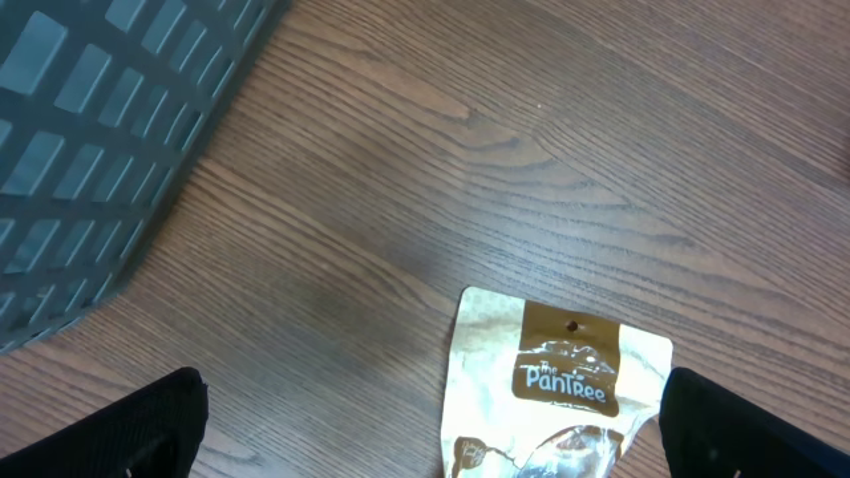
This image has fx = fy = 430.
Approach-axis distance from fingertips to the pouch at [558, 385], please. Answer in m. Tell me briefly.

Estimated 0.138 m.

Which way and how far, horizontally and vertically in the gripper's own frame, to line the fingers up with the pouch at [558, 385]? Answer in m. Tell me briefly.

Move 0.086 m to the right and 0.135 m down.

